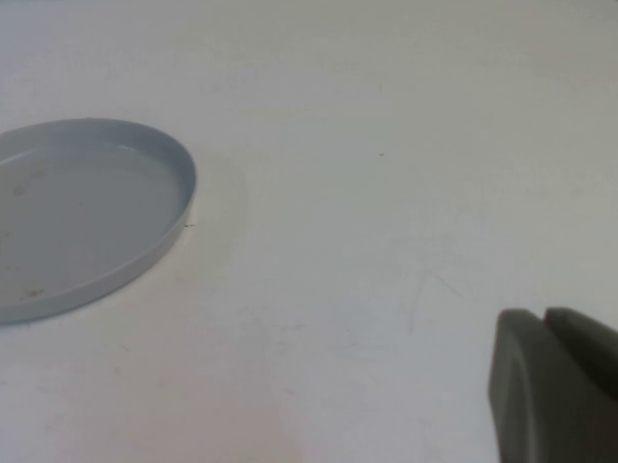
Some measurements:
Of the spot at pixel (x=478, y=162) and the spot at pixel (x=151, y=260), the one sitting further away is the spot at pixel (x=478, y=162).
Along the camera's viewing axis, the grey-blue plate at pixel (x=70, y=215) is three hundred eighty-seven millimetres out.
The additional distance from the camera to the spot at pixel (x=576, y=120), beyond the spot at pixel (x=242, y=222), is eighty-three millimetres.
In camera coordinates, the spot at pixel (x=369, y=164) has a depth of four hundred twenty-six millimetres.
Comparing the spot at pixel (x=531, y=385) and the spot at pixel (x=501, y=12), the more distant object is the spot at pixel (x=501, y=12).
